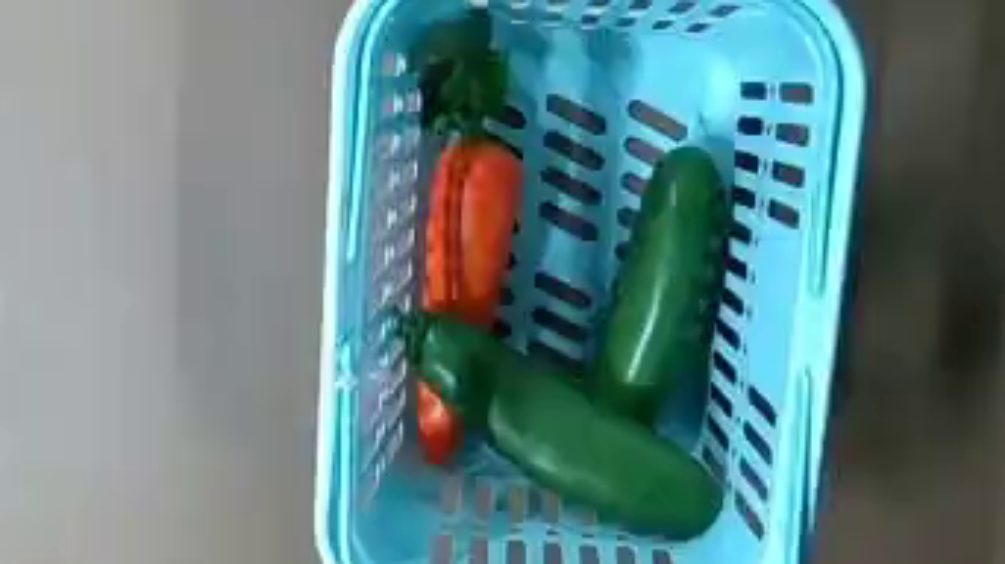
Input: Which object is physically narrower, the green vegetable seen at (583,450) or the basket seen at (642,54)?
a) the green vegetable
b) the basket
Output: a) the green vegetable
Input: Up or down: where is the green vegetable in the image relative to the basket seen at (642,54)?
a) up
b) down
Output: b) down
